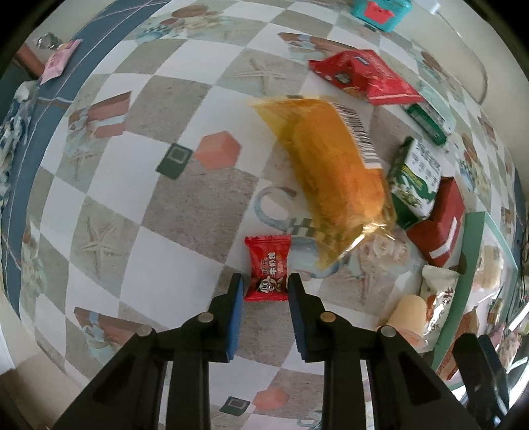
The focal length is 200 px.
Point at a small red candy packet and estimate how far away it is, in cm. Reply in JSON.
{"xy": [268, 251], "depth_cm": 12.2}
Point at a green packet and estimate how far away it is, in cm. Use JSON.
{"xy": [414, 176], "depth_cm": 12.2}
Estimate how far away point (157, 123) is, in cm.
12.7
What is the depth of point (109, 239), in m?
0.121
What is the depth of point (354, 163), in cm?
10.7
